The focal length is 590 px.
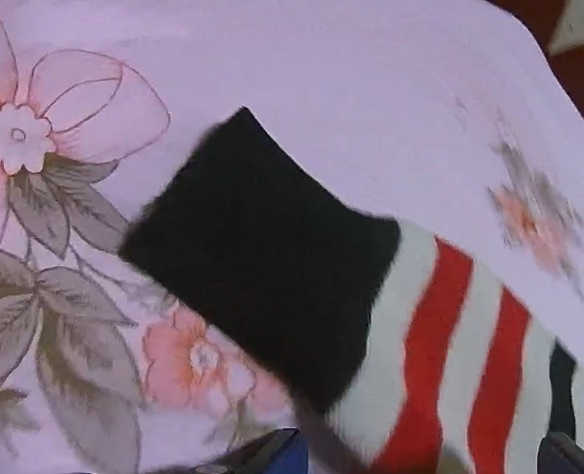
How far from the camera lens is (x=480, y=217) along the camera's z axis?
29.3 cm

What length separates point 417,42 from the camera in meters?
0.388

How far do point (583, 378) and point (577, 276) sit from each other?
0.296 feet

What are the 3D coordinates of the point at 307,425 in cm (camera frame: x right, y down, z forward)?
(0.3, 5.0, 15.4)

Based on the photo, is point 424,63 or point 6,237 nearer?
point 6,237

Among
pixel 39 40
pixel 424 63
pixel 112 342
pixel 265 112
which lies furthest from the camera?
pixel 424 63

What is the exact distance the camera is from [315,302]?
183 mm

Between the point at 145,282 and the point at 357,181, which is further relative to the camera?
the point at 357,181

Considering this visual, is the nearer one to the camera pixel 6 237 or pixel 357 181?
pixel 6 237

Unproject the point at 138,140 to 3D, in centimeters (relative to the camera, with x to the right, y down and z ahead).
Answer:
(-5.0, -3.1, 18.6)

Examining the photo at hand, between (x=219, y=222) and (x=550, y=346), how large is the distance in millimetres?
164

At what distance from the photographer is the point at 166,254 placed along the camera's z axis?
165mm

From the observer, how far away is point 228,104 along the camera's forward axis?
225 mm

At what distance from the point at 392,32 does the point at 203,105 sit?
199 mm

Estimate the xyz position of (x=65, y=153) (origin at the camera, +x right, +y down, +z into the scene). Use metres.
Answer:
(-0.067, -0.025, 0.166)

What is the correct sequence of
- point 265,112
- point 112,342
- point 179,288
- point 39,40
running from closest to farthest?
point 112,342, point 179,288, point 39,40, point 265,112

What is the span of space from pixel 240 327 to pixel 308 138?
0.105 metres

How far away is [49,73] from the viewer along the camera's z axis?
179 mm

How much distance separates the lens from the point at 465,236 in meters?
0.272

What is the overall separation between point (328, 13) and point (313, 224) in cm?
17.7

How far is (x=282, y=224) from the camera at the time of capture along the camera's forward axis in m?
0.198

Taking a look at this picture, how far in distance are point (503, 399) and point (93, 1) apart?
218mm

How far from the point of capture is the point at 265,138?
22.6 centimetres
